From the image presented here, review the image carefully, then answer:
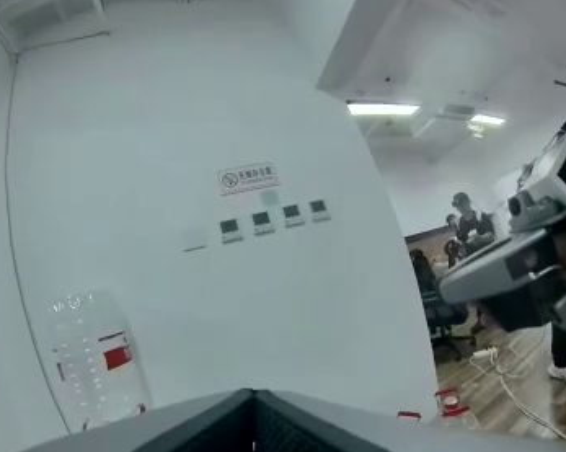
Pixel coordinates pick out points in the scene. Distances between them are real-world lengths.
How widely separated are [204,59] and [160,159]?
699 millimetres

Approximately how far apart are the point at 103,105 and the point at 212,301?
3.679 ft

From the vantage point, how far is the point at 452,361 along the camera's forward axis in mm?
2053

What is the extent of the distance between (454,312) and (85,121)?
11.046ft

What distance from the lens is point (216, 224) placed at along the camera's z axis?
0.972m

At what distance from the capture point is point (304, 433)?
0.065 m

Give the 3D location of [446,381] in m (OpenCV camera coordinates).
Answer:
(1.521, 1.302, 1.777)

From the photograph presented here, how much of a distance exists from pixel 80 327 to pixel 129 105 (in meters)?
1.058

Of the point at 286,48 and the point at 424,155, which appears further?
the point at 424,155

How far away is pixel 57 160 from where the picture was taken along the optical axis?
872mm

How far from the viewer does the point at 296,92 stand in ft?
4.294

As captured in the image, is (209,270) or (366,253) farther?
(366,253)

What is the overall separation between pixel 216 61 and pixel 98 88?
650mm

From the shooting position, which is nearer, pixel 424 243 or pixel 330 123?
pixel 330 123

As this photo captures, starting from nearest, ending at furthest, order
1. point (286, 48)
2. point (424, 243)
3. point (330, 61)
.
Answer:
point (330, 61) → point (286, 48) → point (424, 243)

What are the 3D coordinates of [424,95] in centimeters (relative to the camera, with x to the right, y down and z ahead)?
(223.9, -208.7, 358.9)

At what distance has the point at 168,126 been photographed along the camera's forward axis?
1061 millimetres

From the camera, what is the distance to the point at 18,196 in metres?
0.766

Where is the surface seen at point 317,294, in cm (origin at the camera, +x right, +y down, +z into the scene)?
(14.5, 27.7, 98.7)

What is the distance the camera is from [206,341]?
32.31 inches

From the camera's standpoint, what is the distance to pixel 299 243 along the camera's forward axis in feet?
3.393

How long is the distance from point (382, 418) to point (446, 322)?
2996 mm

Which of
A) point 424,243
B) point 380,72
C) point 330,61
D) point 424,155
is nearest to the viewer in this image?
point 330,61
